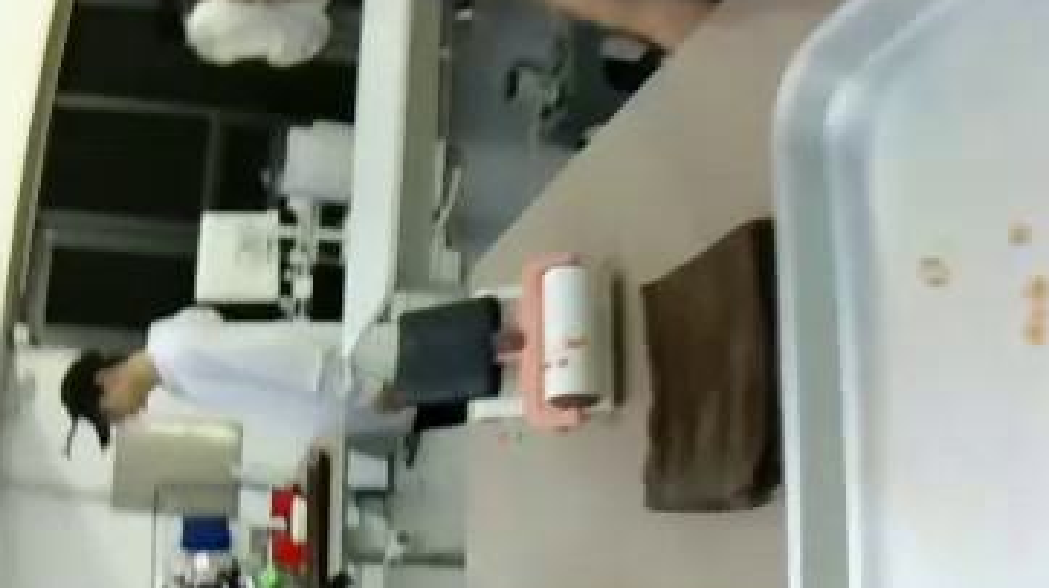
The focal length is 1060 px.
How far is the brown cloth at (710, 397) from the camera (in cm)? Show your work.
Real size ≈ 16.2 cm
Opposite edges: (708, 251), (712, 511)
Size in pixels = sqrt((712 - 708)^2 + (511 - 251)^2) = 260 px
Depth = focal length * real size / size in pixels = 1060 * 16.2 / 260 = 66.0 cm
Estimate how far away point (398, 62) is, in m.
2.15
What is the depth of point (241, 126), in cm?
673.8
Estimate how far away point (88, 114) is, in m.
6.50
